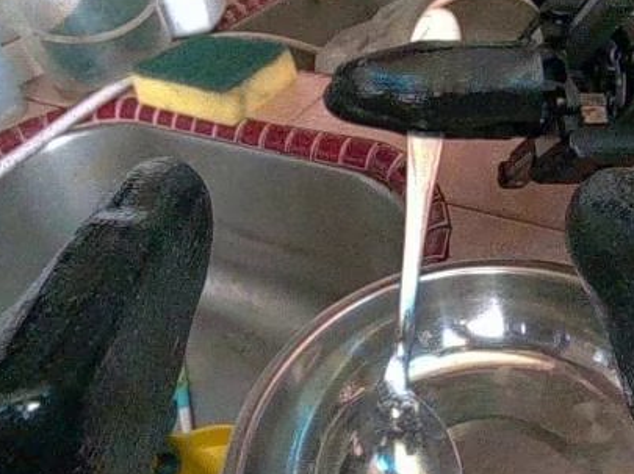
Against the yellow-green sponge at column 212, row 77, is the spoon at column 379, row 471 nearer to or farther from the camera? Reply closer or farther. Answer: closer
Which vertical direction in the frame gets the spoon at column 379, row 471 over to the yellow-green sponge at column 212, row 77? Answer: up
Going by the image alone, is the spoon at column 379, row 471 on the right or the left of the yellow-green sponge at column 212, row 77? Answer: right
